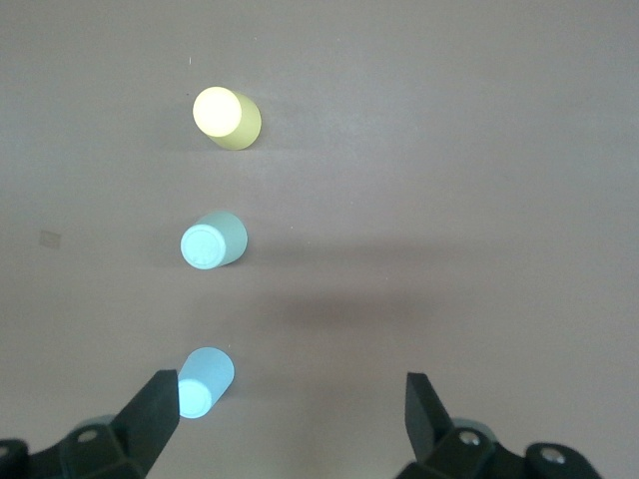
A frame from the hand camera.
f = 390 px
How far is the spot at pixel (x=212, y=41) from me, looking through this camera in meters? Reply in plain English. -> Roughly 0.511 metres.
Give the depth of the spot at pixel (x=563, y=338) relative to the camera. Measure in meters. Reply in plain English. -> The camera is 0.569 metres from the spot at pixel (x=563, y=338).
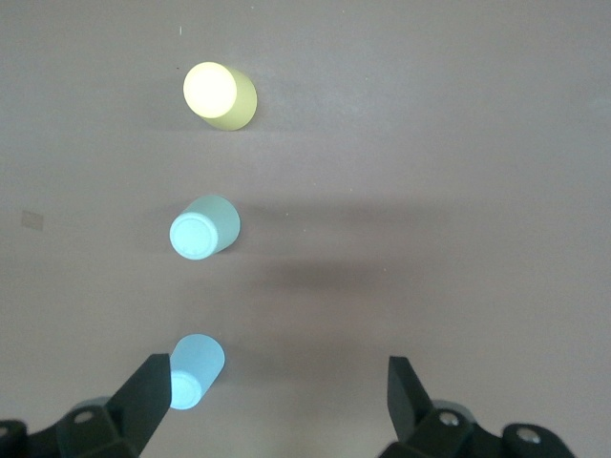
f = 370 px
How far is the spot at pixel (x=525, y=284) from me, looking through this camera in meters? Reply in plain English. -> Roughly 0.512 metres.
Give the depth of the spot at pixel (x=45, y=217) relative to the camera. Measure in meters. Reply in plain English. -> The camera is 0.506 metres from the spot at pixel (x=45, y=217).
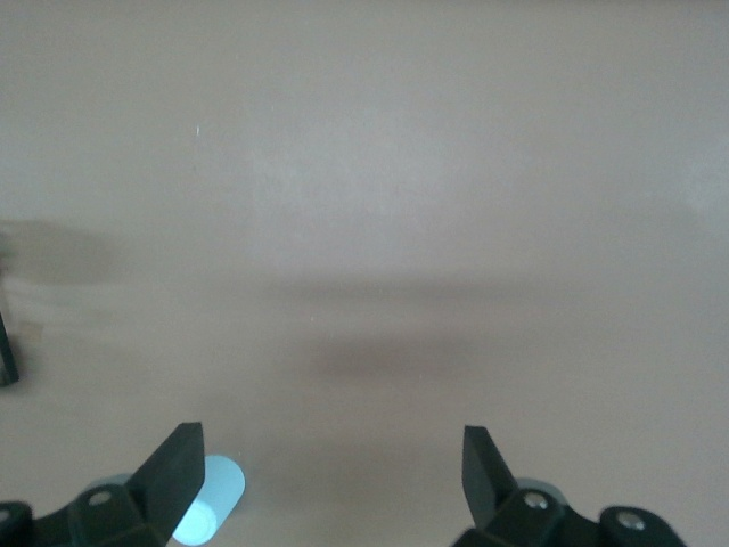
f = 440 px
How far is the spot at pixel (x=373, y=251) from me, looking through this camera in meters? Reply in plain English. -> Roughly 0.539 metres.
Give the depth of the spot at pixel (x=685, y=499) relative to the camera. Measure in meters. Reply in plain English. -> The camera is 0.585 metres from the spot at pixel (x=685, y=499).
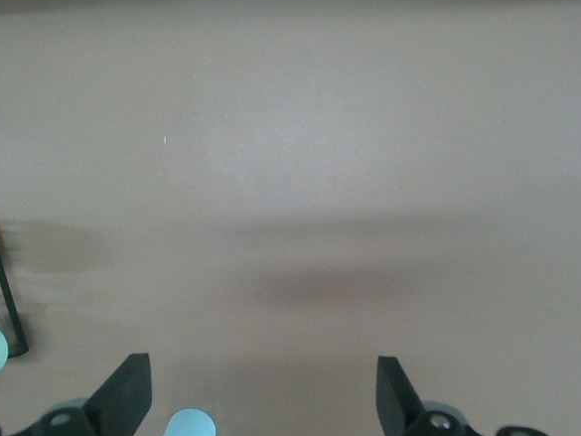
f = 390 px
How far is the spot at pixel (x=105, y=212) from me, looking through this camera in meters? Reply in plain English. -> Roughly 0.558 metres.
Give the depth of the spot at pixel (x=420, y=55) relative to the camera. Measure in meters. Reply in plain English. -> The camera is 0.517 metres from the spot at pixel (x=420, y=55).
